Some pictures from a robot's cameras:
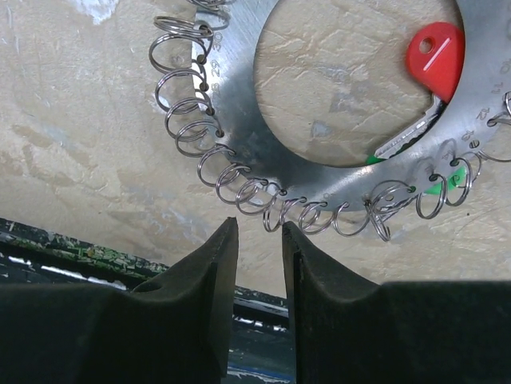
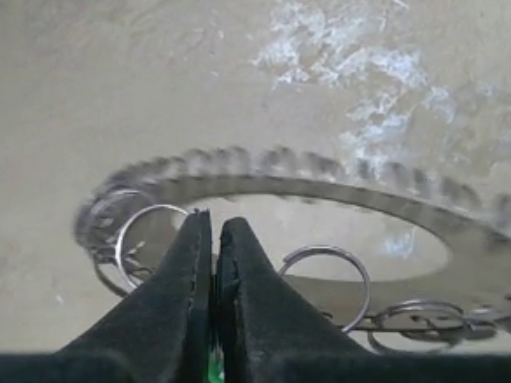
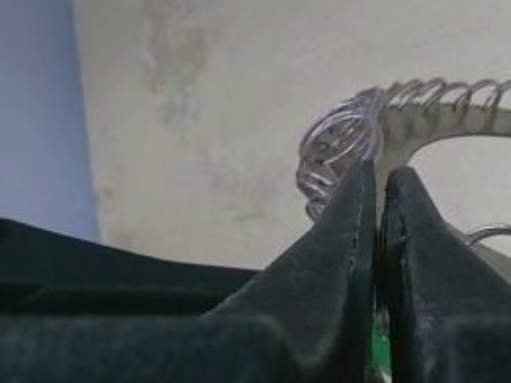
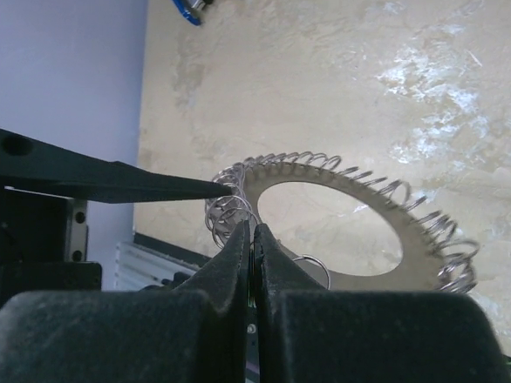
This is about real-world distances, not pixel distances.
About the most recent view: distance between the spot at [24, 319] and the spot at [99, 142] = 69 centimetres.
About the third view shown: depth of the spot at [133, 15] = 69 centimetres.
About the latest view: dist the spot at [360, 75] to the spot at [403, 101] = 6 centimetres.
